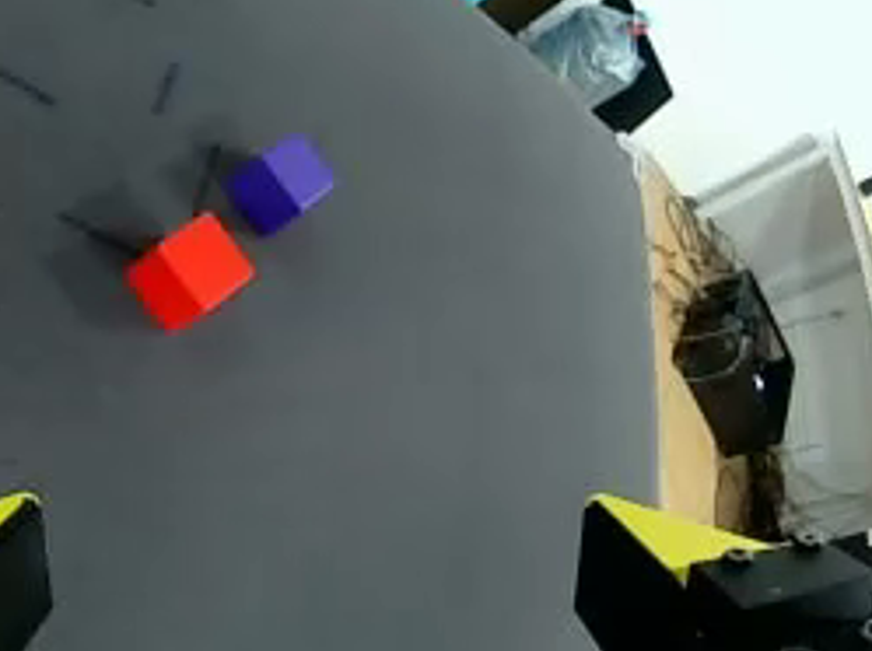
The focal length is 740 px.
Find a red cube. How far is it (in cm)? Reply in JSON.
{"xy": [197, 264], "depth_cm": 26.7}
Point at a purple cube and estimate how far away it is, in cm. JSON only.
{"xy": [285, 183], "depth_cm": 31.2}
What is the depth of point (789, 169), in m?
2.348
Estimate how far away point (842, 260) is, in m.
2.591
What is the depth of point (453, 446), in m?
0.357
